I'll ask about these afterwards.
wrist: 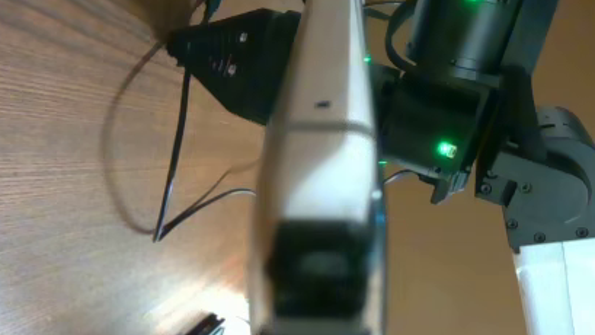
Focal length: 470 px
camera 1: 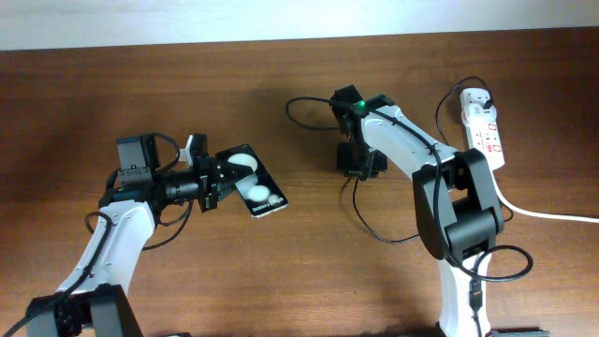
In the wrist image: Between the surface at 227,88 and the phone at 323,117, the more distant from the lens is the surface at 227,88.
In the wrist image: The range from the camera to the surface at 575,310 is 276 mm.
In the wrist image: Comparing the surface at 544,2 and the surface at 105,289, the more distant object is the surface at 105,289.
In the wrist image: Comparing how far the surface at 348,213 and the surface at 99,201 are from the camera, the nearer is the surface at 348,213.
